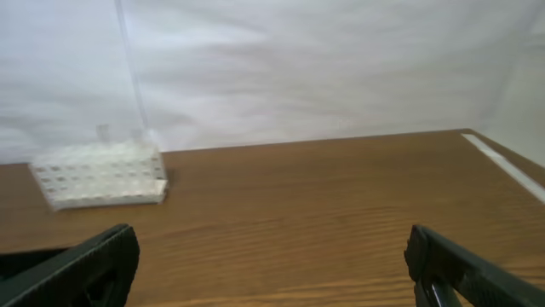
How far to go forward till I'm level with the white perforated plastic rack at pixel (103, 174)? 25.8 centimetres
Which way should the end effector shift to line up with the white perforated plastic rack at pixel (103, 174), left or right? left
